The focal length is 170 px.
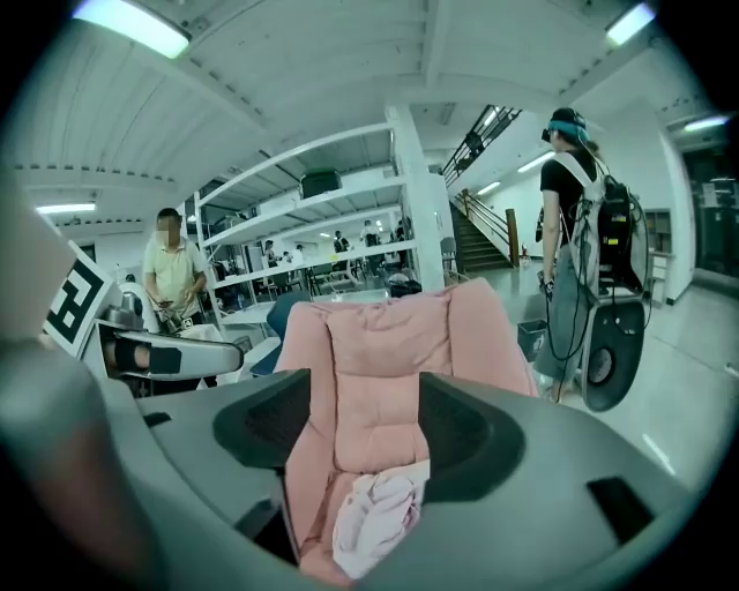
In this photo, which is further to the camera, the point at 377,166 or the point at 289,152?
the point at 377,166

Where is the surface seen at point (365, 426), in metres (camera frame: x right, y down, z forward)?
(-0.009, 0.381, 0.412)

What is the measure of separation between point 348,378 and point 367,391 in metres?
0.069

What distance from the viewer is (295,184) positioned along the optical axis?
1508 mm

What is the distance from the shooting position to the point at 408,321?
1.543 ft

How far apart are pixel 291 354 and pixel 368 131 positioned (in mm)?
1328

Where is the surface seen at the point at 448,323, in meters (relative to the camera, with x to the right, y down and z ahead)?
(0.224, 0.095, 0.460)

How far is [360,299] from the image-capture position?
141.5 cm

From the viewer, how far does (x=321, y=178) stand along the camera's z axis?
107.5cm

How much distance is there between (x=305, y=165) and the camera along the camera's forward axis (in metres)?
1.219

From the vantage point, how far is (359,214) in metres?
1.617

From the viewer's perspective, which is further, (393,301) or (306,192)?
(306,192)

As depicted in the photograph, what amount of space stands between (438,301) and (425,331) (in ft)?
0.315

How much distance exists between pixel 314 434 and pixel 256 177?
173.1 centimetres

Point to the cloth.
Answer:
(375, 514)

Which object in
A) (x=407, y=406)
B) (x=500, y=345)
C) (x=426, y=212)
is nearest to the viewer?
(x=500, y=345)

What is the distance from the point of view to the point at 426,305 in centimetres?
48.2

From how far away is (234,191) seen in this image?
4.038 ft
